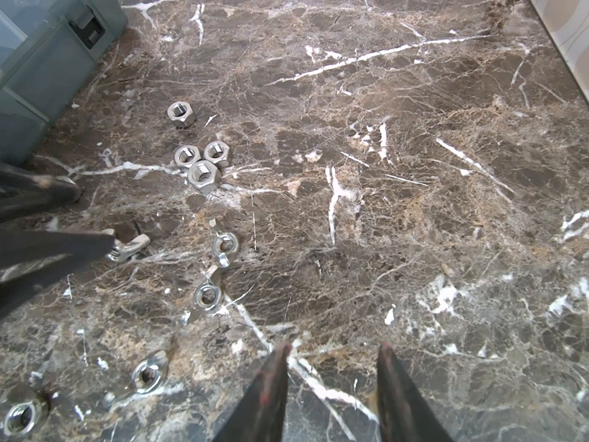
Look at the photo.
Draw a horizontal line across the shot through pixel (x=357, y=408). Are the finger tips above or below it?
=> Above.
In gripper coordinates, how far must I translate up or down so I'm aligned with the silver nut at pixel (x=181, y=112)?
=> Up 6.6cm.
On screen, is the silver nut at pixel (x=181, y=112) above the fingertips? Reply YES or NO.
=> YES.
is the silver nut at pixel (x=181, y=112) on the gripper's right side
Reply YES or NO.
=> NO.
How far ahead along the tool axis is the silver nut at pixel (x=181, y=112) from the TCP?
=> 19.9cm.
